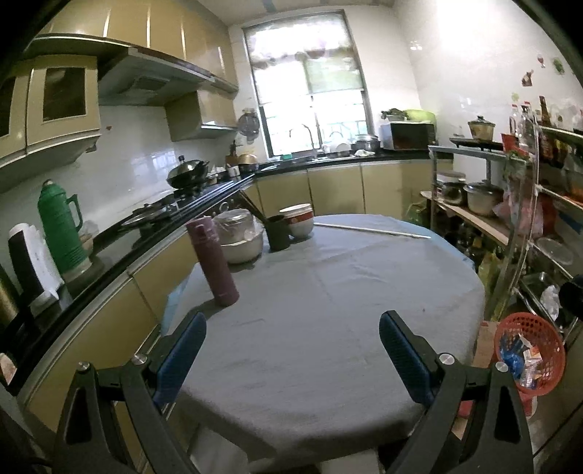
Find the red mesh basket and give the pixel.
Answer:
(547, 350)

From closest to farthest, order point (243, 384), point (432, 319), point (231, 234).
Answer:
point (243, 384), point (432, 319), point (231, 234)

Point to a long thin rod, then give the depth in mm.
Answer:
[372,230], 759 mm

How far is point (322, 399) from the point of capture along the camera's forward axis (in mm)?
278

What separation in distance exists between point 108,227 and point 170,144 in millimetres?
911

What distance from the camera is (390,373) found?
28.9 cm

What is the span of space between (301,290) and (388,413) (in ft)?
1.166

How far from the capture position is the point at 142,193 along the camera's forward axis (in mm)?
1218

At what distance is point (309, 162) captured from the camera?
5.610 feet

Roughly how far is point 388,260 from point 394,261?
0.055ft

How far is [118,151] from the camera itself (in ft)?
3.182

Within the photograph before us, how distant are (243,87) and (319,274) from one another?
227.8 cm

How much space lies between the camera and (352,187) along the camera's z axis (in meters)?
1.690

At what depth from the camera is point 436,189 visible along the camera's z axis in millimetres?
1024

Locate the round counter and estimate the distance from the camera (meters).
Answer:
[328, 310], 0.458 meters

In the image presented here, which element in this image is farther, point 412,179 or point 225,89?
point 225,89

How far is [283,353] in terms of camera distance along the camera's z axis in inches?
14.76

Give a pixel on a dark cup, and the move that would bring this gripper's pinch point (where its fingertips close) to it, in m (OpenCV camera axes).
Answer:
(278, 233), offset (-0.042, -0.088, 0.617)

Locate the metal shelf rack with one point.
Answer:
(525,226)

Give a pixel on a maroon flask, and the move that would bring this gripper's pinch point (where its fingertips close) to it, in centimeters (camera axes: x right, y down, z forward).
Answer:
(213, 261), offset (-17.4, -0.9, 35.6)

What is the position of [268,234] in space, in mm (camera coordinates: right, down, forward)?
(-75, -51, 758)

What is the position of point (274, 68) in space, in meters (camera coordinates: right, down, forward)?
(-0.172, -1.921, 1.790)

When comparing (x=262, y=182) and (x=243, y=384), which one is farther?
(x=262, y=182)
